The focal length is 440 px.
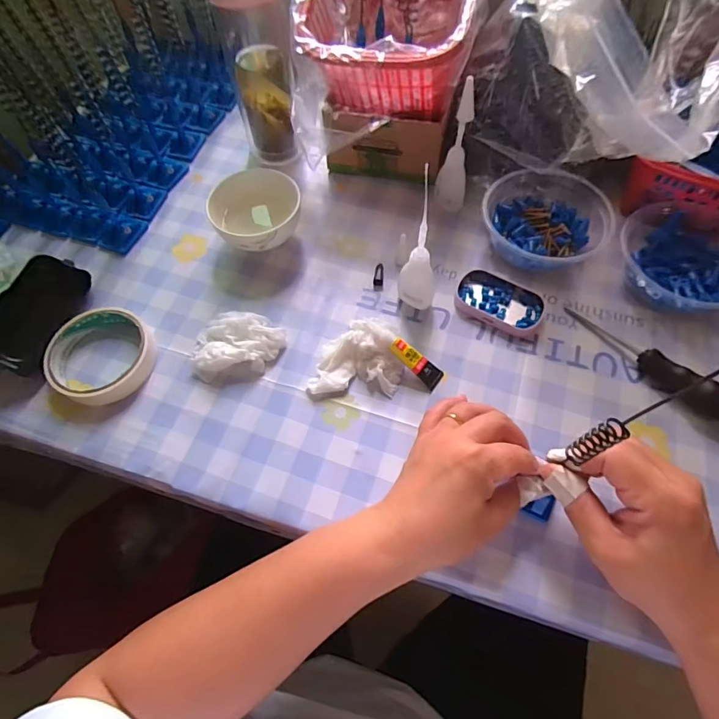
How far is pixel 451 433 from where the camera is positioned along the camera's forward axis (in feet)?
0.997

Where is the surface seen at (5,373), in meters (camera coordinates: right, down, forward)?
(-0.312, 0.012, 0.390)

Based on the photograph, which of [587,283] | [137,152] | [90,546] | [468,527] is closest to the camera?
[468,527]

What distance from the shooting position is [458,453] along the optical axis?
10.90 inches

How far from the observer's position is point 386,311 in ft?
1.354

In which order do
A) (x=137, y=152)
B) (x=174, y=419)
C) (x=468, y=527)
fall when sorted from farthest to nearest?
(x=137, y=152), (x=174, y=419), (x=468, y=527)

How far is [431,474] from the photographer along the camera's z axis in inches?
11.11

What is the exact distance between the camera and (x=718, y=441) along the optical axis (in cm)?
34.5

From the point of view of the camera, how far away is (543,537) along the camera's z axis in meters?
0.318

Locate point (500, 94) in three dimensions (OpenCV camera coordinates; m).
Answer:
(0.128, -0.241, 0.402)

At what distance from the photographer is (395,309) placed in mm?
415

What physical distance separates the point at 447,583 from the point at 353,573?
3.05 inches

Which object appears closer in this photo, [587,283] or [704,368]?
[704,368]

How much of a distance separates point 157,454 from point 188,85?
463mm

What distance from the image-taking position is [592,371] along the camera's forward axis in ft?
1.238

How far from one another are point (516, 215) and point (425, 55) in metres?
0.165

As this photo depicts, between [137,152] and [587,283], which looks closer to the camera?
[587,283]

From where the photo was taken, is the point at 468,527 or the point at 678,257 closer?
the point at 468,527

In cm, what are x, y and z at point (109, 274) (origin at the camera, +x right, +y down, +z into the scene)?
(-24.6, -8.3, 43.5)

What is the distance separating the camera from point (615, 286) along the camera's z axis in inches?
16.39

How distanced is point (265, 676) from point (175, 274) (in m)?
0.344

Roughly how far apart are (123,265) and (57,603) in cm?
71.9

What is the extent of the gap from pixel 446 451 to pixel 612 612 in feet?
0.513
